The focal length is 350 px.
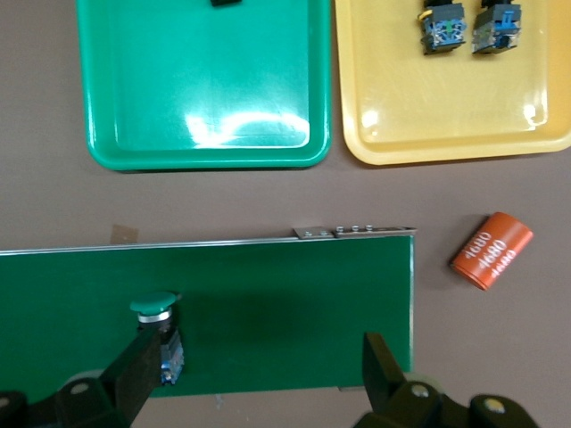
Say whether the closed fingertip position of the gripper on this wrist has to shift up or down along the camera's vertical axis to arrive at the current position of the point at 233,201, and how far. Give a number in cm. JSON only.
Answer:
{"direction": "up", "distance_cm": 7.6}

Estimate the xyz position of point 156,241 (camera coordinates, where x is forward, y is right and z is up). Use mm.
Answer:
(389, -148, -29)

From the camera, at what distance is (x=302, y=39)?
371mm

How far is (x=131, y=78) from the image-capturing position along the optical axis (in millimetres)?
369

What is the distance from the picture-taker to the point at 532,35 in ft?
1.25

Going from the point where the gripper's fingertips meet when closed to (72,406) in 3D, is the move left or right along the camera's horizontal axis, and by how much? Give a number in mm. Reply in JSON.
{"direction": "left", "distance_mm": 50}

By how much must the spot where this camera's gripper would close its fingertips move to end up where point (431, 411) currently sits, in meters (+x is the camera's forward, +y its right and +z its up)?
(-0.068, 0.051, 0.005)

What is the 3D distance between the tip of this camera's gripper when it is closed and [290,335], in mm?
180

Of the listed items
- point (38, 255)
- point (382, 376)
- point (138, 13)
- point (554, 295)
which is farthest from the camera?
point (554, 295)

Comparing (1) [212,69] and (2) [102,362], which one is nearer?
(2) [102,362]

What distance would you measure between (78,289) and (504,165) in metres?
0.47

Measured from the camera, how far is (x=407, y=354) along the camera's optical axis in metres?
0.35

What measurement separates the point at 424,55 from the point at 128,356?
40.1 centimetres

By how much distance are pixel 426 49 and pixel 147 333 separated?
15.13 inches

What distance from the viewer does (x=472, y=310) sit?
0.41 metres

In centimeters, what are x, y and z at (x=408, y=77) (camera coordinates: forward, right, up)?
(38.1, 13.4, 15.4)

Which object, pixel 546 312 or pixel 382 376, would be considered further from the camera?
pixel 546 312

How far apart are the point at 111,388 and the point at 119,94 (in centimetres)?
34.1

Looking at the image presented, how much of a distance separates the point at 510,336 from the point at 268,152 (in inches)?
14.50

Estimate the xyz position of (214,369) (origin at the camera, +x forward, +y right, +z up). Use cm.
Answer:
(33.3, -7.1, -14.9)

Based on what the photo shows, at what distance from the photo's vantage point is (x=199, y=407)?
412mm

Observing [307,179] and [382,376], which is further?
[307,179]

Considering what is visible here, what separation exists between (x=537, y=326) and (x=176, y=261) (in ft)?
1.42

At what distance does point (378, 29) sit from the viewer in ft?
1.23

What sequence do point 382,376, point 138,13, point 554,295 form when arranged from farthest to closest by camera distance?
1. point 554,295
2. point 138,13
3. point 382,376

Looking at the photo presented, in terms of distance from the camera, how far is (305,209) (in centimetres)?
39.2

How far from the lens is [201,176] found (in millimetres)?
384
